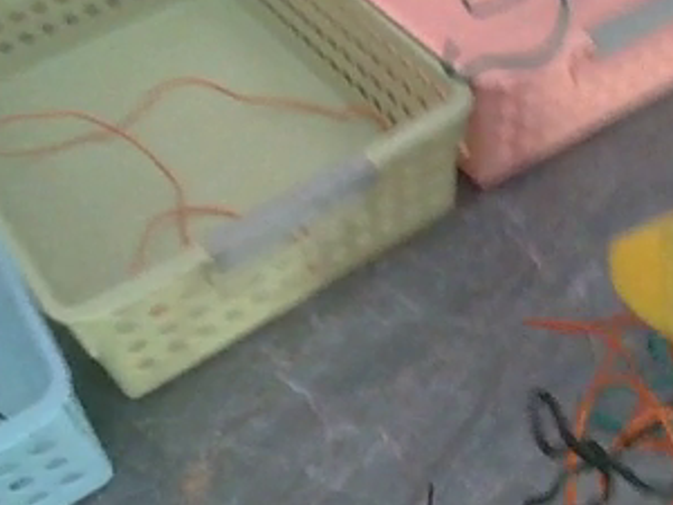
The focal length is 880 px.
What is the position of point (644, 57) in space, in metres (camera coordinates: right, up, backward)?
(0.166, 0.105, -0.461)

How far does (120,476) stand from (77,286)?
0.356ft

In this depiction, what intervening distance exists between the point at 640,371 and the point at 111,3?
0.405m

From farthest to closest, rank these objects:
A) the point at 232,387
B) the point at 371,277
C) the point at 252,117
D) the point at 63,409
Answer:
the point at 252,117 > the point at 371,277 > the point at 232,387 > the point at 63,409

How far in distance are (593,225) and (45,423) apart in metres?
0.279

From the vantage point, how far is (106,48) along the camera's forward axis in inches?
23.08

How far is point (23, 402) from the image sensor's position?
42.5 cm

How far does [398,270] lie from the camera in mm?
450

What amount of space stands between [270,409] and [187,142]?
0.604 feet

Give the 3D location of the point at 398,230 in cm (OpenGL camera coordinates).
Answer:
(3.2, 1.1, -44.7)

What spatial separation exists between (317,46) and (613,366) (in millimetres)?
257

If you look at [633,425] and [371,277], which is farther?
[371,277]

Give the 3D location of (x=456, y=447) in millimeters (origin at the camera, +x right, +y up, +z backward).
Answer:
(53, -86, -385)

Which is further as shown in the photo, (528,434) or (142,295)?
(528,434)

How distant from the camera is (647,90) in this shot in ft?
1.601

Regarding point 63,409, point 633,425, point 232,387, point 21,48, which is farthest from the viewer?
point 21,48

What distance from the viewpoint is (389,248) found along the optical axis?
0.458m

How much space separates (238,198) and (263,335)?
0.089m

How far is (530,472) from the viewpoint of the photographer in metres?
0.373

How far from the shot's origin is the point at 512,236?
45.3 cm

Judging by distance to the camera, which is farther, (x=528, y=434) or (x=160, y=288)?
(x=528, y=434)

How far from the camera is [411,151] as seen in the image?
0.392 meters

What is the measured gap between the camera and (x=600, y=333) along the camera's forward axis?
1.348ft
